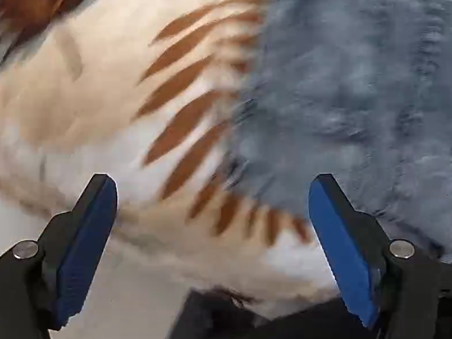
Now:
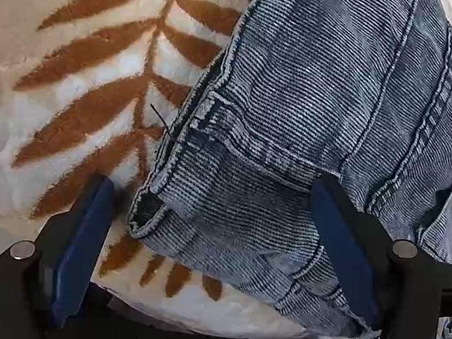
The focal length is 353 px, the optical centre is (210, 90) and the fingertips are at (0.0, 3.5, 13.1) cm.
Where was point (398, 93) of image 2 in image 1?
[395, 47]
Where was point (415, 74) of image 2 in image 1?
[404, 29]
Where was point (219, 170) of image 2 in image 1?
[270, 126]
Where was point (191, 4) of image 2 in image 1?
[231, 39]
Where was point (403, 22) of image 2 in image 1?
out of view
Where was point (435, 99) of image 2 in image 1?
[427, 42]
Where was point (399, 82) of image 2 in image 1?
[393, 40]
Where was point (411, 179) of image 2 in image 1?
[434, 109]
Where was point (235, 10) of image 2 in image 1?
[260, 32]
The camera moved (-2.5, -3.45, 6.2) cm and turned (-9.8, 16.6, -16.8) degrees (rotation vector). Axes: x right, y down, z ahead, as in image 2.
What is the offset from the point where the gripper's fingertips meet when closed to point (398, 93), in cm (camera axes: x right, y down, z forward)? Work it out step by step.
Same point in image 1: (395, 47)
Lens distortion: large, but it has little effect on this depth
With the camera's turn undone = (395, 47) rotated by (9.8, -16.6, 16.8) degrees = (295, 30)
Parallax in x = 295 - 398 = -103 px
Pixels from centre = 295 - 210 = 85 px
Depth = (focal length × move right - pixels from centre × move ahead) / parallax = (353 × (-2.5) - 85 × 6.2) / (-103) = (-882.5 - 527) / (-103) = -1409.5 / (-103) = 13.7 cm
Right of the camera ≈ 8.1 cm
Down from the camera ≈ 0.1 cm
From the fingertips = (right, down, depth) - fingertips = (8.1, 0.1, 13.7) - (0.0, 3.5, 13.1) = (8.1, -3.4, 0.6) cm
Between the fingers? no
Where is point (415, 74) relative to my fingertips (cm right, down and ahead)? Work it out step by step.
Same point in image 1: (404, 29)
Lens distortion: large, but it has little effect on this depth
With the camera's turn undone = (404, 29) rotated by (9.8, -16.6, 16.8) degrees = (308, 16)
Parallax in x = 308 - 415 = -107 px
Pixels from centre = 308 - 210 = 98 px
Depth = (focal length × move right - pixels from centre × move ahead) / parallax = (353 × (-2.5) - 98 × 6.2) / (-107) = (-882.5 - 607.6) / (-107) = -1490.1 / (-107) = 13.9 cm
Right of the camera ≈ 9.2 cm
Down from the camera ≈ -0.7 cm
From the fingertips = (right, down, depth) - fingertips = (9.2, -0.7, 13.9) - (0.0, 3.5, 13.1) = (9.2, -4.2, 0.8) cm
Between the fingers? no
